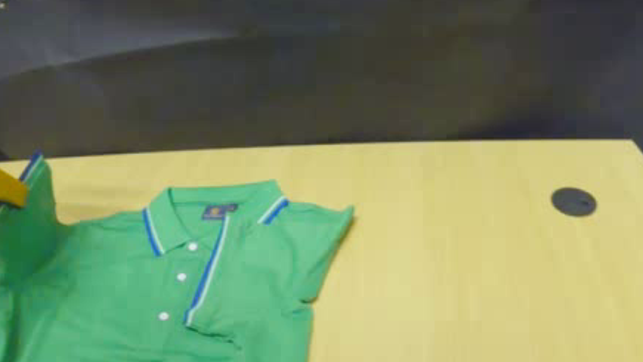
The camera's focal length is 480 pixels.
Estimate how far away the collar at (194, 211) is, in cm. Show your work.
Physical span: about 16.7 cm
Edge pixels: (146, 227), (277, 184)
Span in the image = sqrt((277 - 146)^2 + (227 - 184)^2) = 138 px
Distance = focal length * physical span / span in the image = 480 * 16.7 / 138 = 58.1 cm
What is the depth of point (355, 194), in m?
0.549
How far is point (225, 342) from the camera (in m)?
0.385
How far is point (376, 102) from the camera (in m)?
0.598
